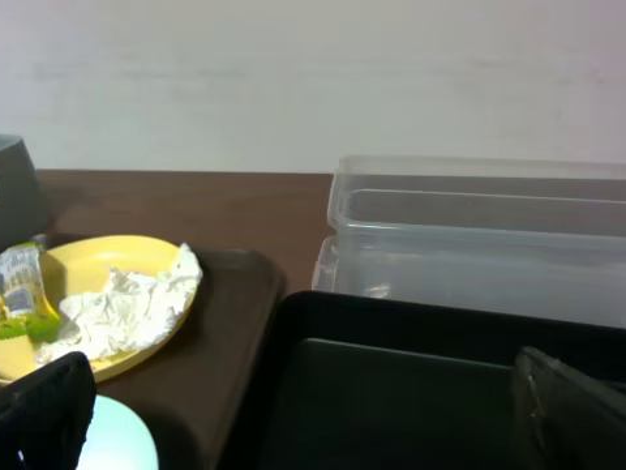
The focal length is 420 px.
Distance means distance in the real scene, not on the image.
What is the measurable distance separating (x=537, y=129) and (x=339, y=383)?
46.4 centimetres

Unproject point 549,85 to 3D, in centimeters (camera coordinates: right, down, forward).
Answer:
(30.0, -19.0, 54.6)

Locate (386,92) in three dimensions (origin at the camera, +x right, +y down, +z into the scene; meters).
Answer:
(0.096, -0.188, 0.560)

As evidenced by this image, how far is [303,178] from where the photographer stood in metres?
0.604

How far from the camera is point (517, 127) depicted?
1.885ft

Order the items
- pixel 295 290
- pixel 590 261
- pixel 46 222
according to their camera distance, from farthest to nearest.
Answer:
pixel 46 222
pixel 295 290
pixel 590 261

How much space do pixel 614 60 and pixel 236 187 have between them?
1.634ft

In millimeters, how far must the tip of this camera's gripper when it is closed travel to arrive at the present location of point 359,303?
228

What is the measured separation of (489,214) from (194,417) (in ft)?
0.998

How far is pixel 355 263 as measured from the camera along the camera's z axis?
0.317 metres

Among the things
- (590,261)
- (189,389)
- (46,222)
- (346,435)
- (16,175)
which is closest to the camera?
(346,435)

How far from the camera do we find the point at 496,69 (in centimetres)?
54.1

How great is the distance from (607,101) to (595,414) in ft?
2.017

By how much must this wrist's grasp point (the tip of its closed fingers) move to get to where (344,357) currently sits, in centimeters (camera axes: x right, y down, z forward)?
(2.8, 5.7, 22.5)

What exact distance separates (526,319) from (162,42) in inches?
20.65

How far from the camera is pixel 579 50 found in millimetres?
525

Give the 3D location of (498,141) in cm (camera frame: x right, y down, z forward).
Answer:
(25.2, -12.7, 58.6)

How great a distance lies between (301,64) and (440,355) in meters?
0.401

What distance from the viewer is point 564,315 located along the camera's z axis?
33.5 cm

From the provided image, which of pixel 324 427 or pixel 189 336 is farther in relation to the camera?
pixel 189 336

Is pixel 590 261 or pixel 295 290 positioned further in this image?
pixel 295 290

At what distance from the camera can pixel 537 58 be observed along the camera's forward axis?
1.744 feet

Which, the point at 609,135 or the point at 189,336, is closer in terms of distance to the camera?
the point at 189,336

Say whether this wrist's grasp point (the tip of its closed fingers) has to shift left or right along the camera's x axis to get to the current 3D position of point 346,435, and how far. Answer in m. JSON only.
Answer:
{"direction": "right", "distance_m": 0.025}

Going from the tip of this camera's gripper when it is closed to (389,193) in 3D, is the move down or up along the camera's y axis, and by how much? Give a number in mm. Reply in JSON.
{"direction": "up", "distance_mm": 73}

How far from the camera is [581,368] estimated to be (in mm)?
307

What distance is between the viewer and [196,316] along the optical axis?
0.354 meters
